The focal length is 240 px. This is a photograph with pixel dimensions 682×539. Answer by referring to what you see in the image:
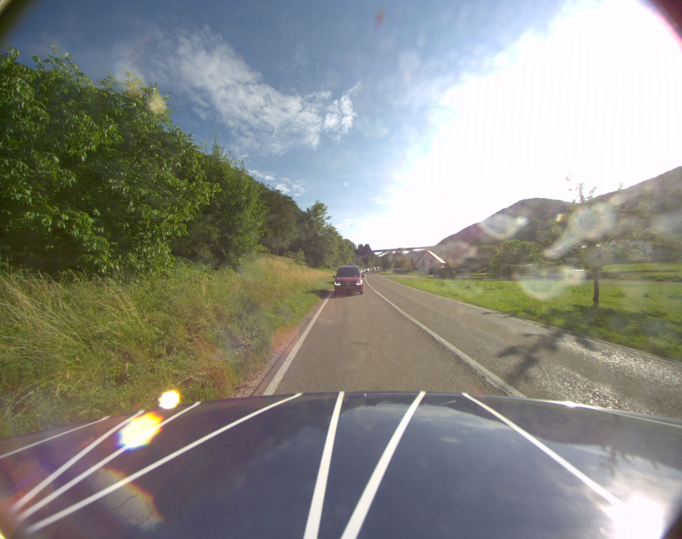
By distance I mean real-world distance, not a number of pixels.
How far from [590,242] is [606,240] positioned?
1.81 ft

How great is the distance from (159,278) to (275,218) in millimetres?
54737

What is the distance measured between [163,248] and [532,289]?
25.2m

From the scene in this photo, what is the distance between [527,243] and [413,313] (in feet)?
206

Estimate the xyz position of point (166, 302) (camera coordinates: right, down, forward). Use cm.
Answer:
(-459, 80, 626)

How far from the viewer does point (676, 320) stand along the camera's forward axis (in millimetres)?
8150

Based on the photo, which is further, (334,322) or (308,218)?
(308,218)

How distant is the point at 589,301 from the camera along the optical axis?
41.3 feet

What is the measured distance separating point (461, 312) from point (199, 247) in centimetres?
1233

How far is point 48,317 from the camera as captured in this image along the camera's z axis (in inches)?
171

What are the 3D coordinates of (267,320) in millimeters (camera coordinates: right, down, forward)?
(-2228, 1437, 7182)

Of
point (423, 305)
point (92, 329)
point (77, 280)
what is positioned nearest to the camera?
point (92, 329)

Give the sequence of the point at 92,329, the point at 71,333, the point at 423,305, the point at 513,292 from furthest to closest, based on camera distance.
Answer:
the point at 513,292 → the point at 423,305 → the point at 92,329 → the point at 71,333

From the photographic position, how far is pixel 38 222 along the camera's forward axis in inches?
198

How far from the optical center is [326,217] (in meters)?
47.5

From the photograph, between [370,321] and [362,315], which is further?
[362,315]

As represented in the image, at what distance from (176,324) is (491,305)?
36.6 ft

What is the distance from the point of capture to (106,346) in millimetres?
3940

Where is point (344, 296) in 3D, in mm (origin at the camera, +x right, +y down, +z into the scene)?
(123, 1473, 14427)

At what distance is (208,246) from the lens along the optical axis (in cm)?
1299

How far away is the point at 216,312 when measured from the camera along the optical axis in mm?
6953

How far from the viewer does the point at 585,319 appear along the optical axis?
8091 mm

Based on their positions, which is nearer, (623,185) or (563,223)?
(623,185)
